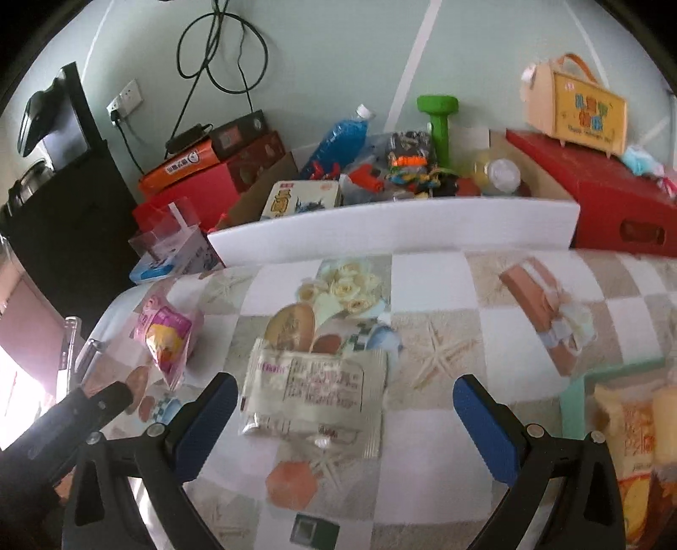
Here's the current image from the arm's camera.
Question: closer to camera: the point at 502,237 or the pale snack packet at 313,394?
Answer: The pale snack packet at 313,394 is the nearer one.

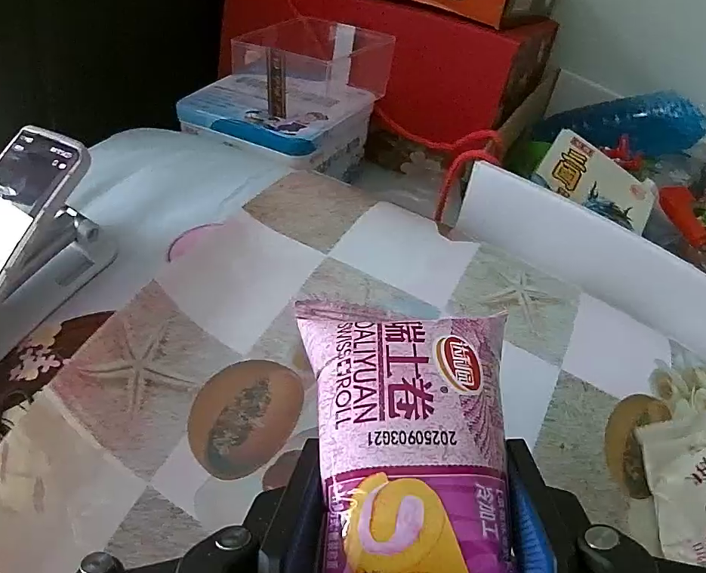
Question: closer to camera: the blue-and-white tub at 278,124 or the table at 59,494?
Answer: The table is the nearer one.

